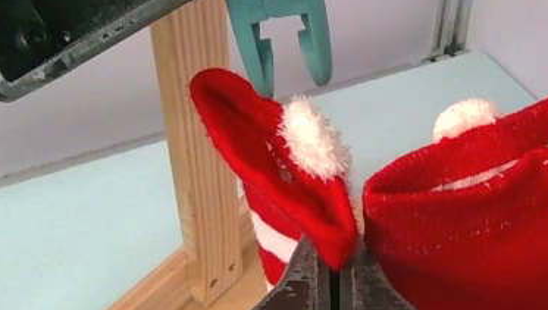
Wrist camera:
Prompt: What's the depth to the spot at pixel (541, 272)?
a. 3.8 centimetres
b. 7.0 centimetres
c. 23.7 centimetres
d. 12.9 centimetres
Response: d

Prompt: What's the depth to the spot at pixel (150, 110)?
a. 21.2 centimetres
b. 74.3 centimetres
c. 39.7 centimetres
Response: b

Prompt: What's the depth to the spot at pixel (366, 150)?
a. 95.3 centimetres
b. 136.9 centimetres
c. 196.6 centimetres
d. 66.3 centimetres
Response: d

Prompt: What's the depth to the spot at pixel (472, 138)?
a. 1.5 centimetres
b. 6.3 centimetres
c. 3.1 centimetres
d. 13.0 centimetres
Response: d

